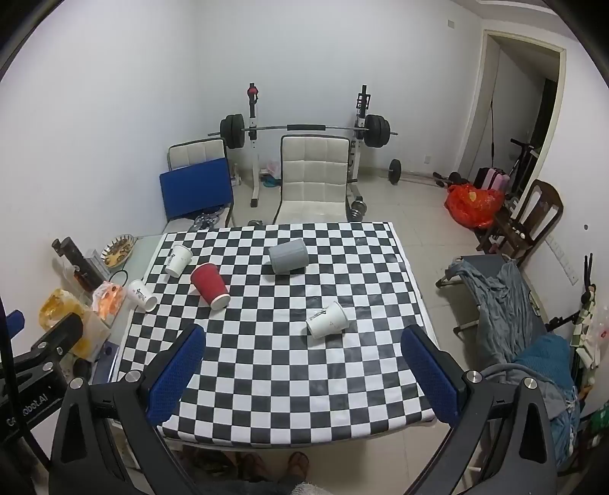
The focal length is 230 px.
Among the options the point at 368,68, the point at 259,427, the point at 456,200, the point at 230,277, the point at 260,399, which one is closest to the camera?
the point at 259,427

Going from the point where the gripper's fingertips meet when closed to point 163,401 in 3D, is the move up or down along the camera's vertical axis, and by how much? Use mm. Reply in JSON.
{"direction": "down", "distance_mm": 19}

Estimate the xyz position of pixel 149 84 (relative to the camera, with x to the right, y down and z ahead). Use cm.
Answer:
(-87.3, -99.0, 83.4)

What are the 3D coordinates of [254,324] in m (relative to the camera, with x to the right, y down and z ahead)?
(-0.128, 0.172, 0.594)

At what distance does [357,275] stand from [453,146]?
110.91 inches

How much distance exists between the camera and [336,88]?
182.6 cm

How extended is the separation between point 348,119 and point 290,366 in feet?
7.75

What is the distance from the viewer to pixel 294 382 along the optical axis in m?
0.49

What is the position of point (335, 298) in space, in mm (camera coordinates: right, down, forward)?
(92, 111, 651)

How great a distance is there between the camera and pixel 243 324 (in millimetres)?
591

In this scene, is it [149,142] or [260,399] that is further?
[149,142]

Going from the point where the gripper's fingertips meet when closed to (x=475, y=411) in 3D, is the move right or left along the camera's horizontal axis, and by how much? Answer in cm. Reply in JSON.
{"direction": "right", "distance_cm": 5.6}

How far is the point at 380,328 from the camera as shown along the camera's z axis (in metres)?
0.59

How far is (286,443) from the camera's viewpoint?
1.291 ft

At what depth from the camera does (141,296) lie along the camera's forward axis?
0.57 meters

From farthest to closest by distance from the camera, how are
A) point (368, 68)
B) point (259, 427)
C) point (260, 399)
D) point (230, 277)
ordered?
point (368, 68)
point (230, 277)
point (260, 399)
point (259, 427)

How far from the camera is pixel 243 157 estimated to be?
7.584 ft

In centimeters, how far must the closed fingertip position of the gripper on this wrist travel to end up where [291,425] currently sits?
44.3

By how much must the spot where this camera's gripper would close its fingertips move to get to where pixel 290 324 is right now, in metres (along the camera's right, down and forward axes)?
(-0.034, 0.136, 0.466)

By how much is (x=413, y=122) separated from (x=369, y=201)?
3.779 ft

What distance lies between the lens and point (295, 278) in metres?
0.69

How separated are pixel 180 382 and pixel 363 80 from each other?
2.55m

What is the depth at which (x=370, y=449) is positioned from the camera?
2.832ft

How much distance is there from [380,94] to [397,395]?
2.52 m

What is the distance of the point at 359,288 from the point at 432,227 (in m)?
1.78

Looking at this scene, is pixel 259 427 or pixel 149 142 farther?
pixel 149 142
